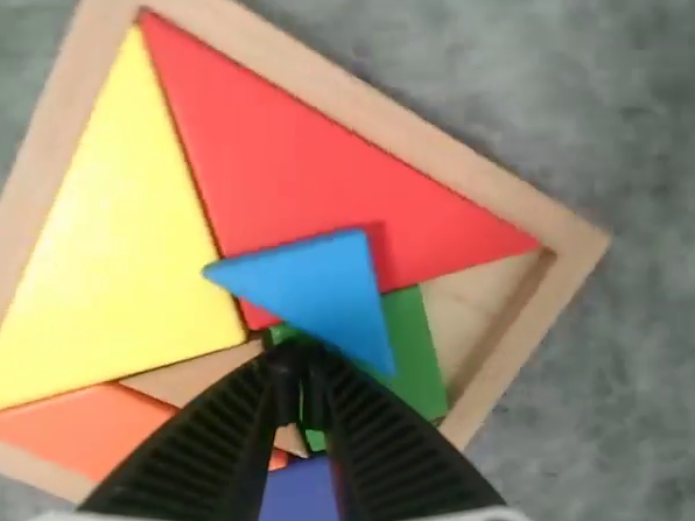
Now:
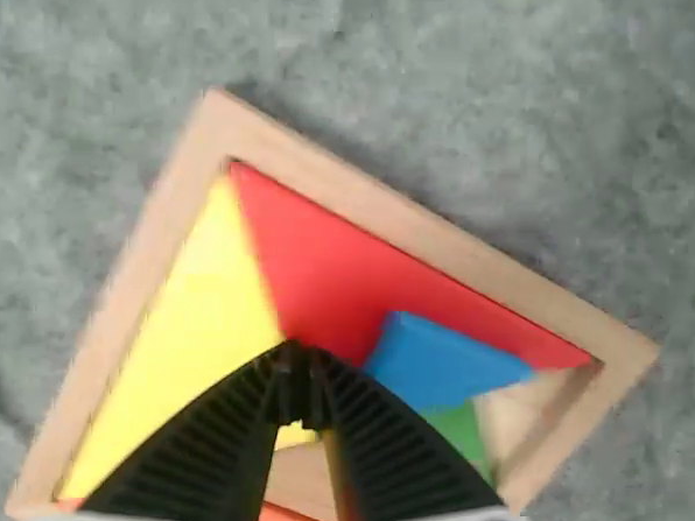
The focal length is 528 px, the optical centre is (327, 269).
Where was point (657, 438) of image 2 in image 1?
[623, 348]
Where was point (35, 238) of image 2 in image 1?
out of view
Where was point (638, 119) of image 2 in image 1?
out of view
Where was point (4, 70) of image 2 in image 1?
out of view
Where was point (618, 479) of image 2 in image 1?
[585, 397]
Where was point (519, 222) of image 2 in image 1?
[465, 100]
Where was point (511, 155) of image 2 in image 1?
[453, 24]
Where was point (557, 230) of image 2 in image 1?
[505, 108]
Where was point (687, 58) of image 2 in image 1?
out of view
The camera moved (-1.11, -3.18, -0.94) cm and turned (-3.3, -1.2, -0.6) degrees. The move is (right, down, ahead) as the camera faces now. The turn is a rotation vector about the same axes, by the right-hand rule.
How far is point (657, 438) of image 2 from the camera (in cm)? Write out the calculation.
Match in image 1: (623, 348)
Lens distortion: small
Corrected for the turn = (623, 348) rotated by (3.3, 1.2, 0.6) degrees = (635, 321)
Disparity in y = 321 - 438 = -117 px
Pixels from centre = 321 - 269 = 52 px
Depth = (focal length * move down - pixels from centre * move ahead) / disparity = (528 * (-3.18) - 52 * (-0.94)) / (-117) = (-1679.04 - (-48.88)) / (-117) = -1630.16 / (-117) = 13.9 cm
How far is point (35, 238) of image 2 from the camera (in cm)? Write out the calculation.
Match in image 1: out of view, so can't triangulate
Estimated depth: about 13.2 cm
